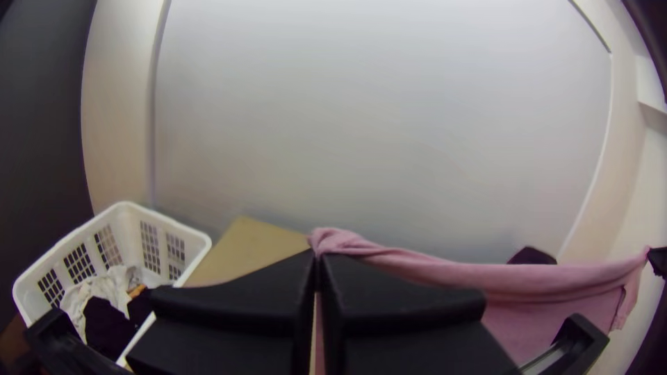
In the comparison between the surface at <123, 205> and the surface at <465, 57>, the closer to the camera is the surface at <465, 57>.
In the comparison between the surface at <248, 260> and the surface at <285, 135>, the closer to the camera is the surface at <248, 260>.
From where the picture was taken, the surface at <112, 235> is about 568 mm away.
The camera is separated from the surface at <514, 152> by 583 mm.
